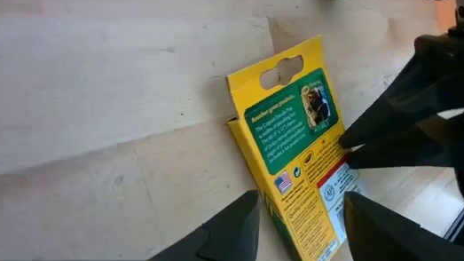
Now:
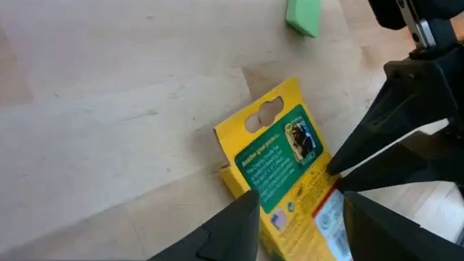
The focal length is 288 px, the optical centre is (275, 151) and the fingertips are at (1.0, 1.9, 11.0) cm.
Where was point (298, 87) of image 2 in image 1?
[321, 49]
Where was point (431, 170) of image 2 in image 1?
[446, 157]
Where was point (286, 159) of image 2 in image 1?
[298, 122]
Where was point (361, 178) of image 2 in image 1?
[372, 156]
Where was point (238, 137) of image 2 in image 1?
[251, 90]
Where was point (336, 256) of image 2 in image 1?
[336, 228]
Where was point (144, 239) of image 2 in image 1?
[151, 179]
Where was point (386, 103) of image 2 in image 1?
[411, 81]
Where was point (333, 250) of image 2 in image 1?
[333, 222]
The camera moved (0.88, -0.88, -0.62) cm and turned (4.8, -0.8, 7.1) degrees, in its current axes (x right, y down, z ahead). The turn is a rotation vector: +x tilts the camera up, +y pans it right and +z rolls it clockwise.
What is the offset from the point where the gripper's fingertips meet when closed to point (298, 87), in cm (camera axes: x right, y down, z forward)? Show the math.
Match in image 1: (321, 49)
Lens distortion: small
With the camera's turn undone = (321, 49) rotated by (-4.8, 0.8, -7.1) degrees = (313, 70)
Shift in y = 70 - 87 = -17 px
Pixels from centre = 70 - 151 = -81 px
Depth = (focal length * move down - pixels from centre * move ahead) / shift = (288 * (-0.88) - (-81) * (-0.62)) / (-17) = (-253.44 - 50.22) / (-17) = -303.66 / (-17) = 17.9 cm
Right of the camera = (x - centre x) * depth / focal length = (298 - 275) * 17.9 / 288 = 1.4 cm
Down from the camera = (y - centre y) * depth / focal length = (87 - 151) * 17.9 / 288 = -4.0 cm
From the fingertips = (right, down, depth) - fingertips = (1.4, -4.0, 17.9) - (1.0, 1.9, 11.0) = (0.4, -5.9, 6.9) cm
Would the fingertips close on that exact spot? no
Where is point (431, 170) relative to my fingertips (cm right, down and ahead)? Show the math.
Match in image 1: (446, 157)
Lens distortion: small
With the camera's turn undone = (446, 157) rotated by (-4.8, 0.8, -7.1) degrees = (453, 160)
Shift in x = 453 - 431 = 22 px
Pixels from centre = 453 - 275 = 178 px
Depth = (focal length * move right - pixels from centre * move ahead) / shift = (288 * 0.88 - 178 * (-0.62)) / 22 = (253.44 - (-110.36)) / 22 = 363.8 / 22 = 16.5 cm
Right of the camera = (x - centre x) * depth / focal length = (431 - 275) * 16.5 / 288 = 8.9 cm
Down from the camera = (y - centre y) * depth / focal length = (170 - 151) * 16.5 / 288 = 1.1 cm
From the fingertips = (right, down, depth) - fingertips = (8.9, 1.1, 16.5) - (1.0, 1.9, 11.0) = (7.9, -0.8, 5.5) cm
Would the fingertips close on that exact spot? no
